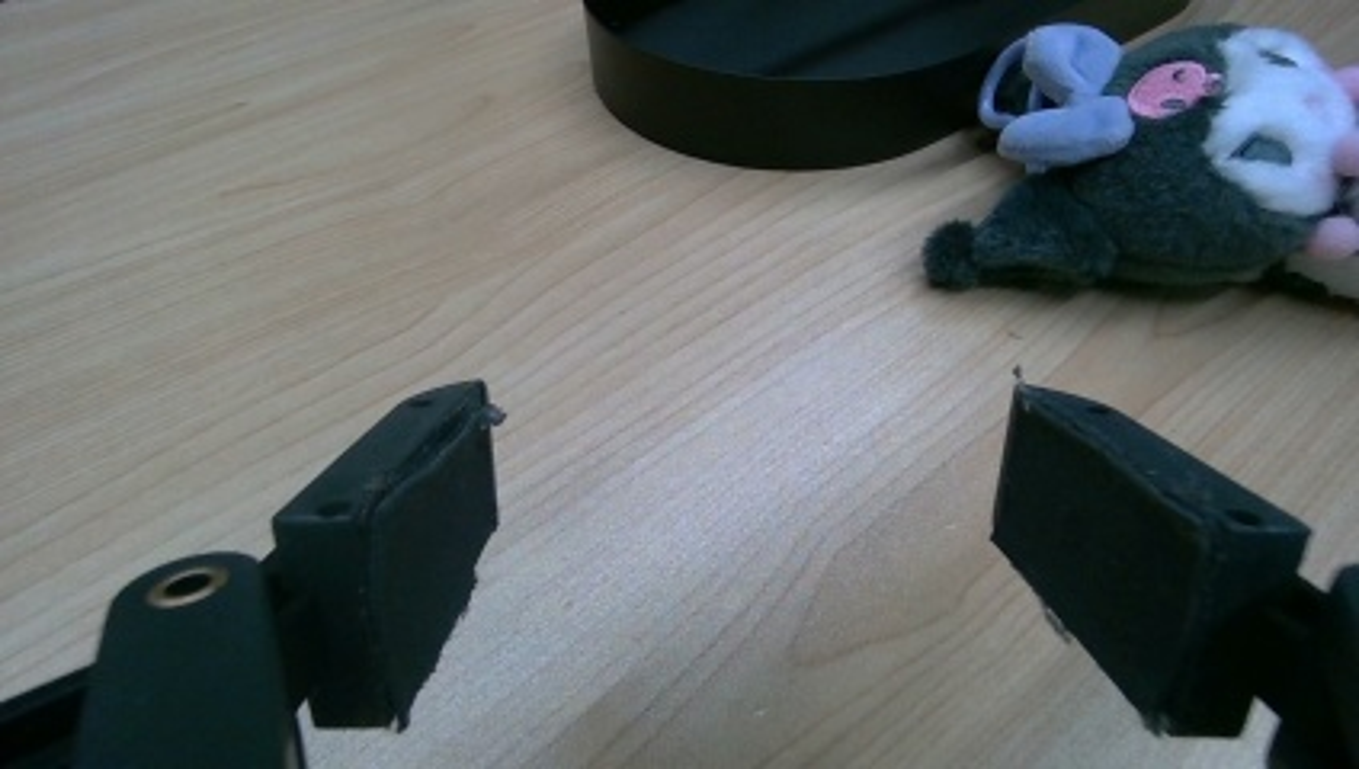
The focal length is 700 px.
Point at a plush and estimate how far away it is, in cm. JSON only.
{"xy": [1181, 139], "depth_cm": 15.8}
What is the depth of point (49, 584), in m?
0.142
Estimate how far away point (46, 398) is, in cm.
17.4
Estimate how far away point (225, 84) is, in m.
0.276
